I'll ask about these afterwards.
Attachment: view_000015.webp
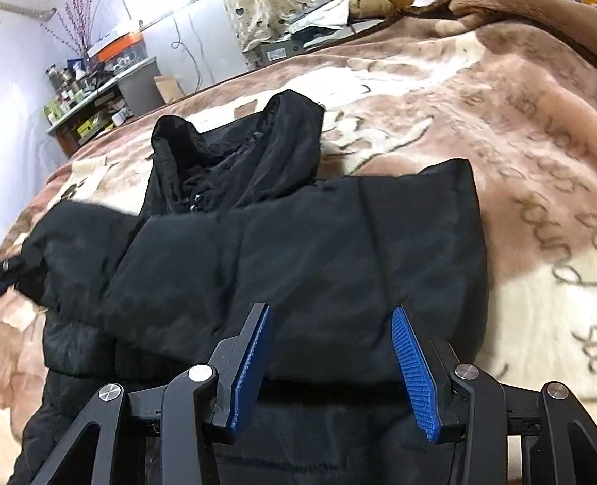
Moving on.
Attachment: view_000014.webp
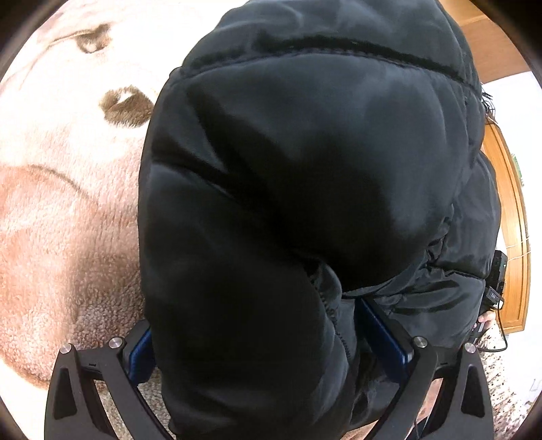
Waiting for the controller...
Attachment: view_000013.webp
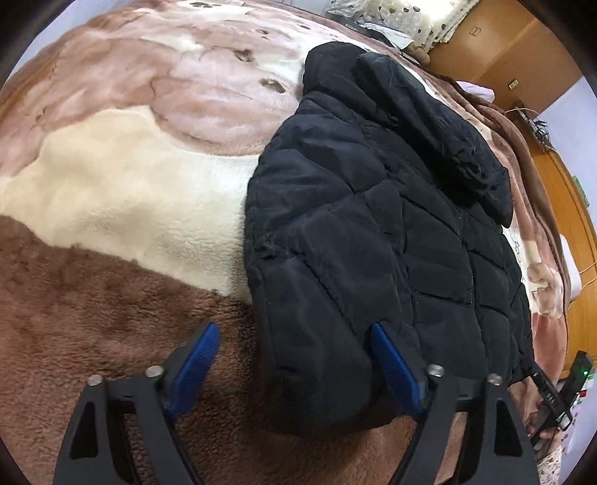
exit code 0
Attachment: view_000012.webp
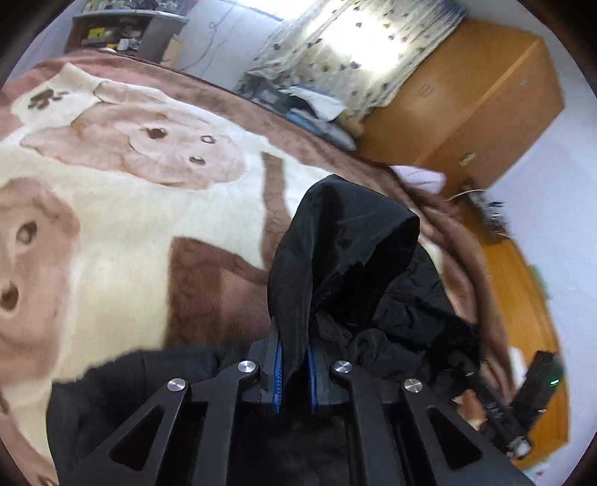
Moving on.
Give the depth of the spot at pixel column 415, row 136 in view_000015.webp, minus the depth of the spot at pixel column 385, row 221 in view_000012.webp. 0.3m
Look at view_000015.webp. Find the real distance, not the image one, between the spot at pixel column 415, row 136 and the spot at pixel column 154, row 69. 1.9m
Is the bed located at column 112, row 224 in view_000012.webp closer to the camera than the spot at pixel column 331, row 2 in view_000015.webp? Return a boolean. true
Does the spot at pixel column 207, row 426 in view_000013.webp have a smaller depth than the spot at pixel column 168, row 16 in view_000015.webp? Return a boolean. true
